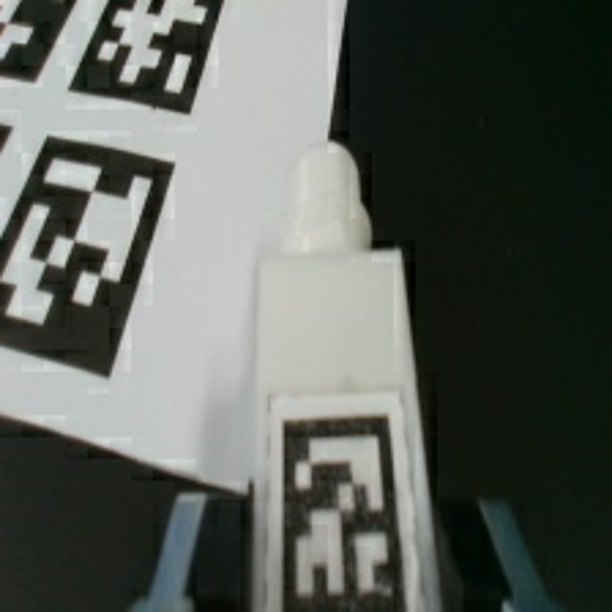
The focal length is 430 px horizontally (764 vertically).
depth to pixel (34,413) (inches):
4.5
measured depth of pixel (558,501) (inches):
4.1
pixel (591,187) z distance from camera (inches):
5.6
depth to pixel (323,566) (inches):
2.8
